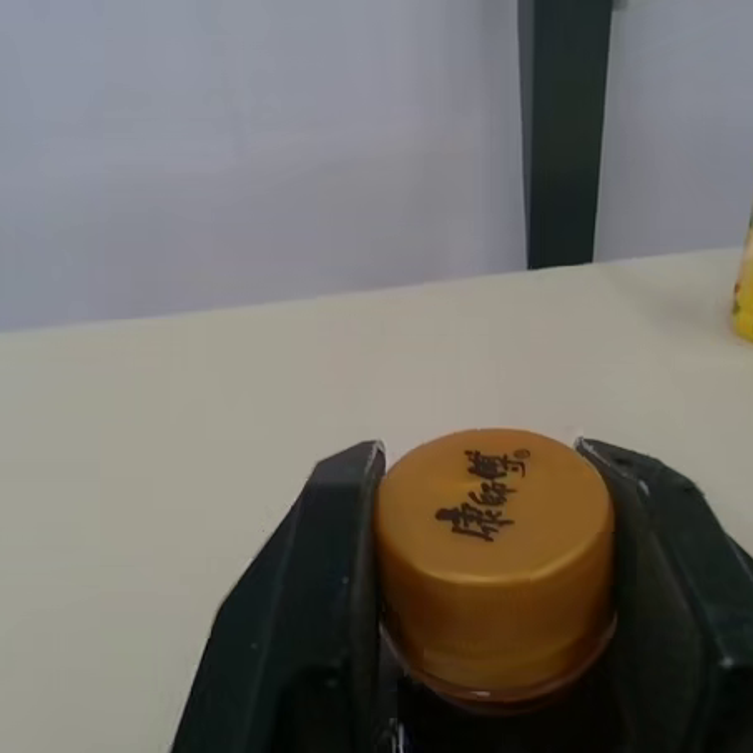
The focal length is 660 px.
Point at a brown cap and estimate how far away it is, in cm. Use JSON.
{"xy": [494, 556], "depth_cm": 7.3}
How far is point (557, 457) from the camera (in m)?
0.09
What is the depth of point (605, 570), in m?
0.08
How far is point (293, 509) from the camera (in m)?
0.07
